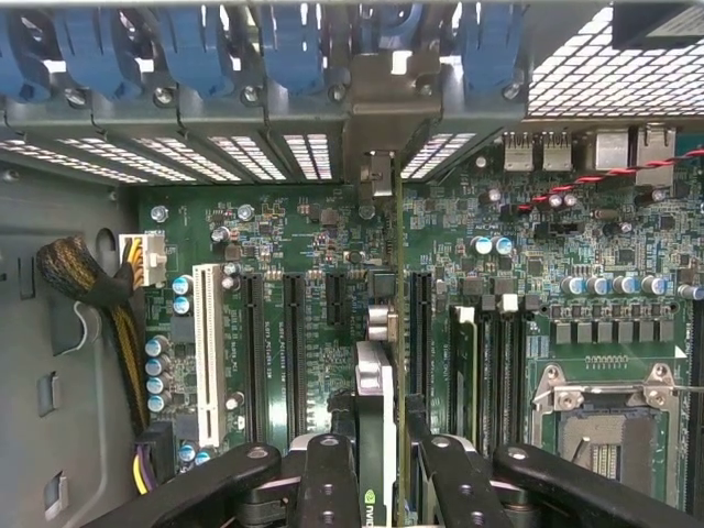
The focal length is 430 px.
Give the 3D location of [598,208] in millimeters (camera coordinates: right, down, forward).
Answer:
(123, -30, 213)

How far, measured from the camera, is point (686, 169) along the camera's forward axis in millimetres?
213

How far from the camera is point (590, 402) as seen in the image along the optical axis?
8.55 inches

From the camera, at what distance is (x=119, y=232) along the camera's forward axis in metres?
0.204

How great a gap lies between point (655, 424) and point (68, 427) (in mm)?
271

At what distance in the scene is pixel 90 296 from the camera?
0.148m

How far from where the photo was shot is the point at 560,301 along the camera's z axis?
0.216m

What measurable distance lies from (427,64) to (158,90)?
62 mm

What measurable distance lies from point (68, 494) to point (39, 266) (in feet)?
0.300

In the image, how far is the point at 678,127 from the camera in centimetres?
18.4

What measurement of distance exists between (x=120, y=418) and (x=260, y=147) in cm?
15.3

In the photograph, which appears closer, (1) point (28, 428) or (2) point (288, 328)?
(1) point (28, 428)

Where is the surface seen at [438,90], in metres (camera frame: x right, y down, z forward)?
(0.021, -0.042, 0.102)

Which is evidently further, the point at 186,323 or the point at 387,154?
the point at 186,323

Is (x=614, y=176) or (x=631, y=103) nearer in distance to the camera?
(x=631, y=103)

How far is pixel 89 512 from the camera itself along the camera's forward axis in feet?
0.584

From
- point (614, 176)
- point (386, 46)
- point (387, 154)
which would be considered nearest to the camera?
point (386, 46)

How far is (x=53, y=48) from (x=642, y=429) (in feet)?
0.922

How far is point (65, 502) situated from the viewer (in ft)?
0.534

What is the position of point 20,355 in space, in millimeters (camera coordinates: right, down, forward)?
(-110, 29, 142)

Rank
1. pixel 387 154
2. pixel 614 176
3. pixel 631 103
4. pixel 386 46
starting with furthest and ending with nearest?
pixel 614 176 > pixel 631 103 > pixel 387 154 > pixel 386 46

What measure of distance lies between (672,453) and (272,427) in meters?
0.206

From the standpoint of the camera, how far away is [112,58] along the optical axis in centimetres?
8.7
